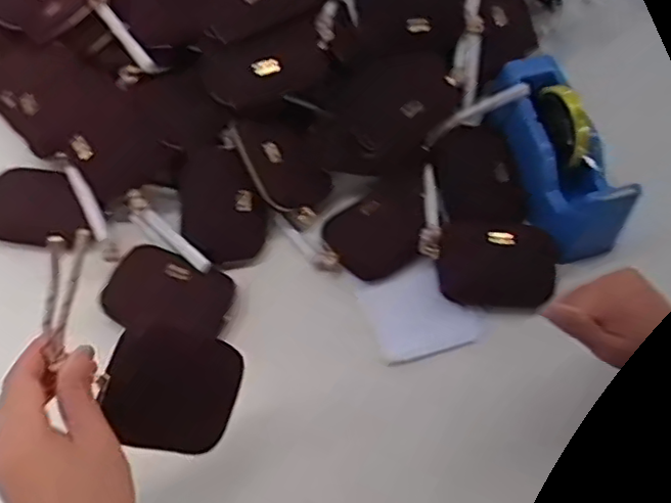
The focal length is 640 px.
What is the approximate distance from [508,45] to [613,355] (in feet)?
1.225

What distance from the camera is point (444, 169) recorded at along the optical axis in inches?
26.64

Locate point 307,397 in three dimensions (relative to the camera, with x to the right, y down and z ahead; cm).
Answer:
(-2.5, 13.0, 57.6)

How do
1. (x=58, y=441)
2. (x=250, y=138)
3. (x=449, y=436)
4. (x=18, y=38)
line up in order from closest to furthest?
(x=58, y=441)
(x=449, y=436)
(x=250, y=138)
(x=18, y=38)

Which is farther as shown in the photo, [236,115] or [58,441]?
[236,115]

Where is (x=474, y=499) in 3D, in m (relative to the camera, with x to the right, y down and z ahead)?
(0.126, 0.226, 0.586)

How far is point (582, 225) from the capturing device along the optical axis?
2.025 ft

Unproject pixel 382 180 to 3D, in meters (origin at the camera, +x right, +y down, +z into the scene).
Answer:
(0.049, -0.075, 0.675)

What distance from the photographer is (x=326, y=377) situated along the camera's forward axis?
0.577 metres

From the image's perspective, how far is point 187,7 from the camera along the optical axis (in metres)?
0.679

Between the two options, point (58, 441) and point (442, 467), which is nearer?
point (58, 441)

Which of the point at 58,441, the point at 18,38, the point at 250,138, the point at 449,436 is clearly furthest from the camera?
the point at 18,38

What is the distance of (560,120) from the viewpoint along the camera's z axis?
2.124ft

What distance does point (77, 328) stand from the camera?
1.964ft

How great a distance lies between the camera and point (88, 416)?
363mm

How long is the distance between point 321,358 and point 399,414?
0.086 meters

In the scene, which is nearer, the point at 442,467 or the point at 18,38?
the point at 442,467

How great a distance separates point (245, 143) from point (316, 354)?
0.718 feet

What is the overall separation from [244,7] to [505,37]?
28.1 cm

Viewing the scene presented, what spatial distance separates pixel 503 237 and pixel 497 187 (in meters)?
0.082

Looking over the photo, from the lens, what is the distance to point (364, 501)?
0.589 meters

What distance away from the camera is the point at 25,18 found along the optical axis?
2.523ft

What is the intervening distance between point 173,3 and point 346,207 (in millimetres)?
286
